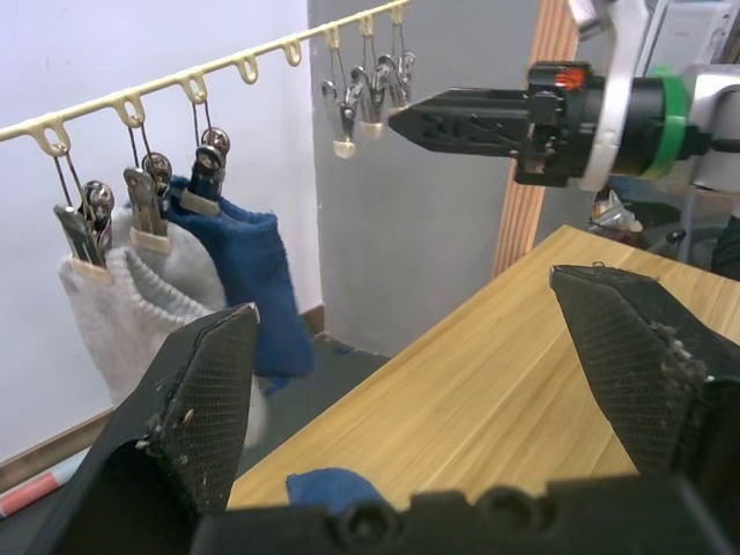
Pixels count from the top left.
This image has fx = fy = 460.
Query: At what distance from the camera does the surface at (235,394) appear in cm?
Result: Approximately 8.8 cm.
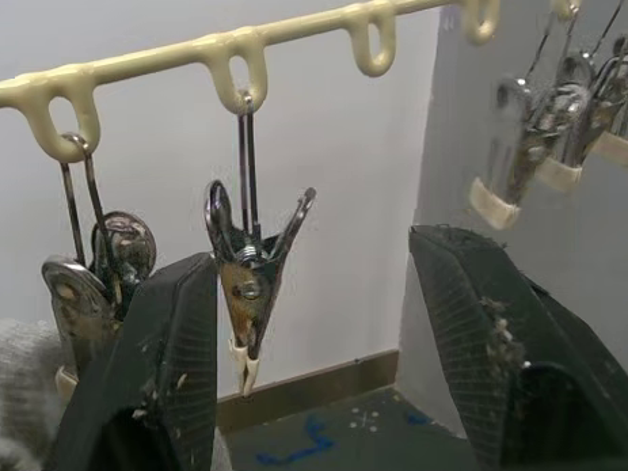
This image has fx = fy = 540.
Query: At what distance from the camera does the surface at (608,407) appear in cm?
Result: Approximately 6.5 cm.
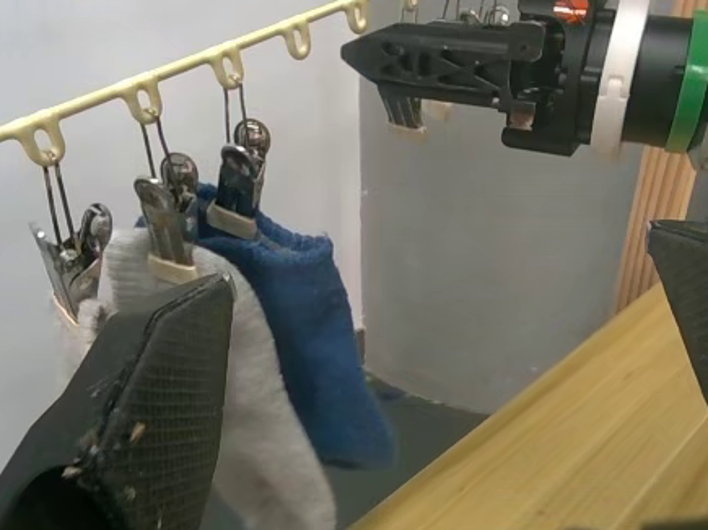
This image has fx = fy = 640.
Query: At what distance from the camera does the surface at (555,5) appear in cm?
Result: Approximately 21.7 cm.
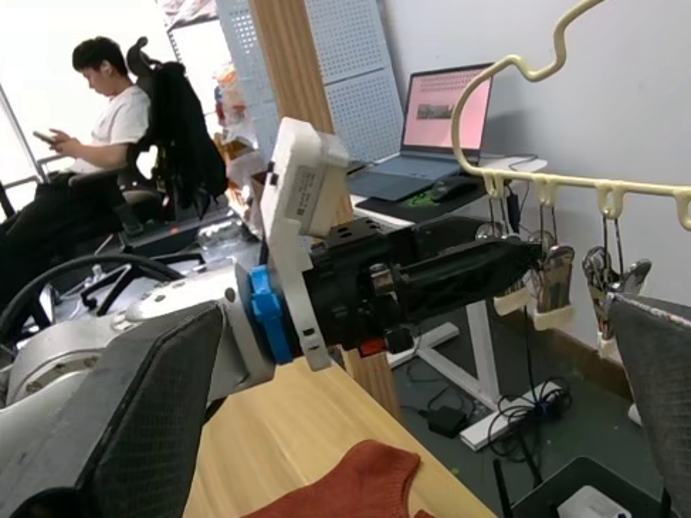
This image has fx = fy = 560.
Query: At what distance from the camera does the surface at (318,95) appear in cm?
Result: Approximately 52.6 cm.
